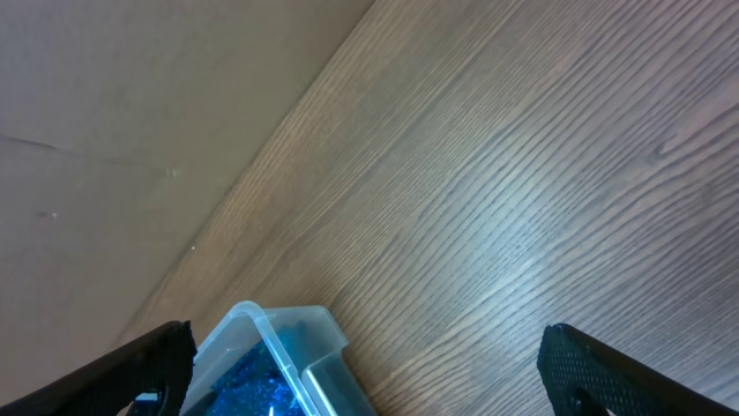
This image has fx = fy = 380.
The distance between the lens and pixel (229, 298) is 59.5 cm.
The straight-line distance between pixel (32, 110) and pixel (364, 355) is 44.8 cm.
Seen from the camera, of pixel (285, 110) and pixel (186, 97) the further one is pixel (285, 110).
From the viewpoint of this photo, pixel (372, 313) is 46.9 cm away.
